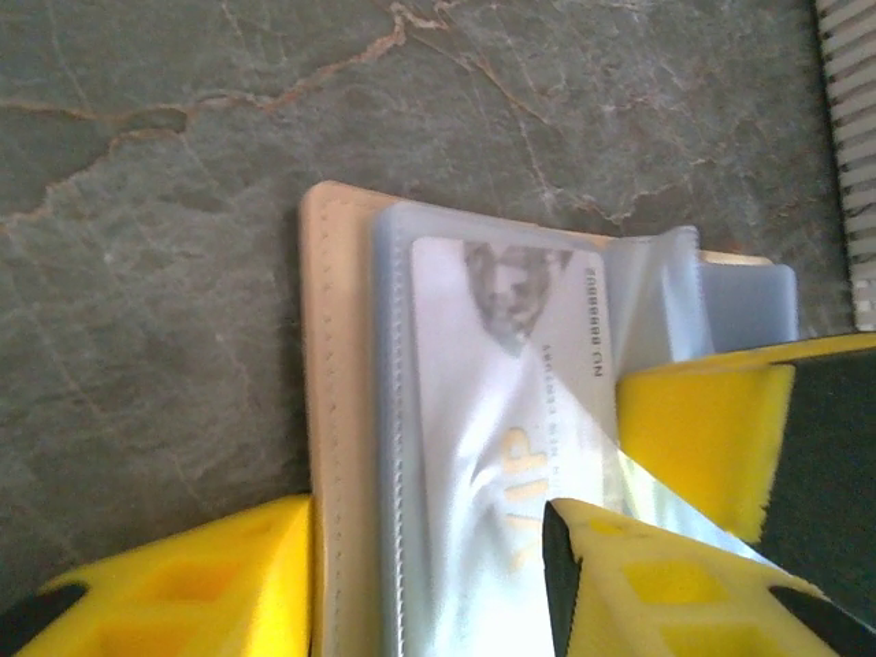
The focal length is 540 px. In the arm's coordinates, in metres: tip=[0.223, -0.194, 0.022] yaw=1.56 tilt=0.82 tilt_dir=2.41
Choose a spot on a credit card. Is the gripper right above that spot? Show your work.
Credit card: pixel (492, 412)
Going straight down, the gripper lands at: (429, 526)
Gap right in the image ≈ 0.014 m
Gap up in the image ≈ 0.019 m
Image right, in the arm's axes = (cos(yaw), sin(yaw)) = (cos(1.56), sin(1.56)) = (0.011, 1.000)
Image up, in the arm's axes = (-sin(yaw), cos(yaw)) = (-1.000, 0.011)
Move = gap right × image right + gap up × image up = 0.014 × (0.011, 1.000) + 0.019 × (-1.000, 0.011) = (-0.019, 0.014) m
Target = tip + move = (0.223, -0.194) + (-0.019, 0.014) = (0.204, -0.180) m
Length of the move = √((-0.019)² + 0.014²) = 0.024 m
Lined up (within 0.02 m)? 0.024 ≥ 0.02, so no
